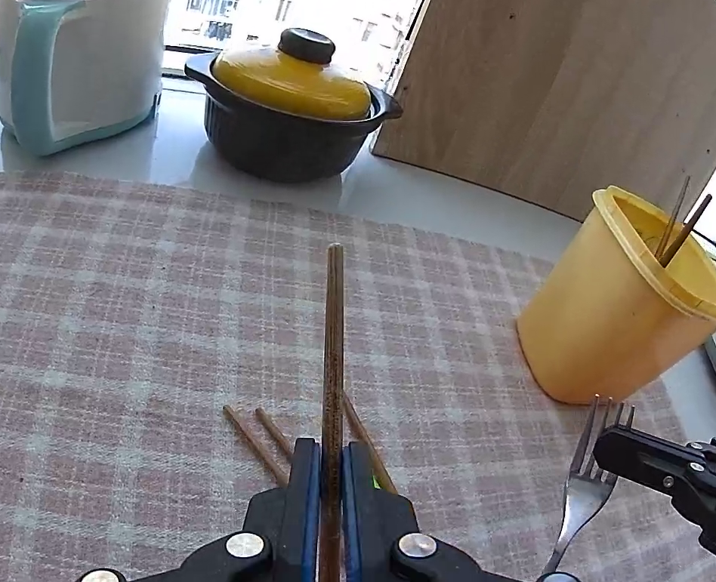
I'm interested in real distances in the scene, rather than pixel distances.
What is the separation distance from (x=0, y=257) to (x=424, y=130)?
429 millimetres

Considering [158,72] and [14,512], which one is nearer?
[14,512]

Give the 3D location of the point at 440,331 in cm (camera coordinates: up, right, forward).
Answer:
(-2.9, 6.2, 34.2)

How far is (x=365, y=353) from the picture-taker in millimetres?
301

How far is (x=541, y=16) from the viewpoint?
41.6cm

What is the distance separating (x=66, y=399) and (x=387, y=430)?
0.605 ft

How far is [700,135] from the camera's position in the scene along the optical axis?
0.54m

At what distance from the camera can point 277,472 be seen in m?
0.22

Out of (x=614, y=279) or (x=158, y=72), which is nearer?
(x=614, y=279)

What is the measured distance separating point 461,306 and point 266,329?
165 millimetres

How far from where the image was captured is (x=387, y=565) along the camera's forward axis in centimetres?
7.3

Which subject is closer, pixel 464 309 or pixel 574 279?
pixel 574 279

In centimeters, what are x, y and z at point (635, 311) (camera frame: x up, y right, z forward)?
(-0.9, 17.9, 26.1)

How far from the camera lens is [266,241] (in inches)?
13.44

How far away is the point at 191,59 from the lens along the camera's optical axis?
36.4cm

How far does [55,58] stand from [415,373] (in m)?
0.35

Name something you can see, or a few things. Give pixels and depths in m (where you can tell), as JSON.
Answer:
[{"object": "wooden chopstick", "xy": [334, 328]}, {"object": "yellow lid", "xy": [296, 109], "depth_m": 0.349}, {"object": "fork", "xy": [591, 472], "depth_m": 0.186}, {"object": "rice cooker", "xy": [77, 64], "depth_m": 0.283}, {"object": "leaning wooden board", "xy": [560, 56], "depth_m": 0.450}]

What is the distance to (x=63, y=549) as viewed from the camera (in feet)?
0.51
